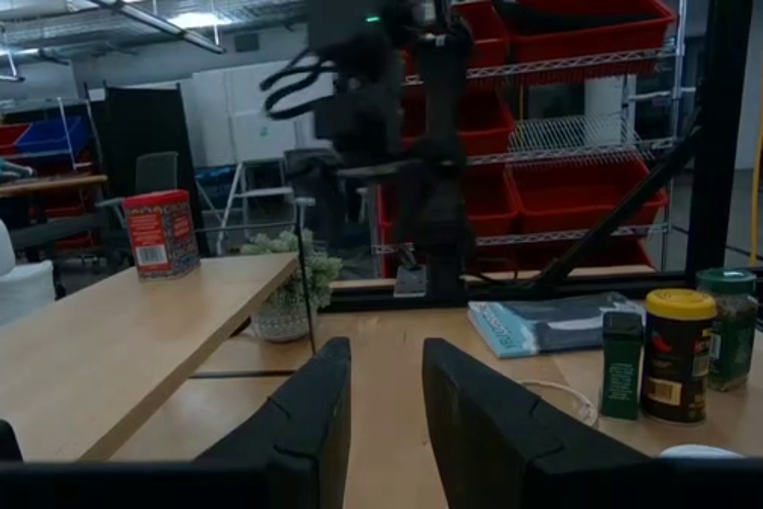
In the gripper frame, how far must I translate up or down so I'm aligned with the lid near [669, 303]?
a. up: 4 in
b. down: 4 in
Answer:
b.
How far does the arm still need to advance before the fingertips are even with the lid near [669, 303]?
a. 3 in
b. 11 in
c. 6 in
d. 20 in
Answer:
b.
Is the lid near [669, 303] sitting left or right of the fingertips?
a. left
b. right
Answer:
b.
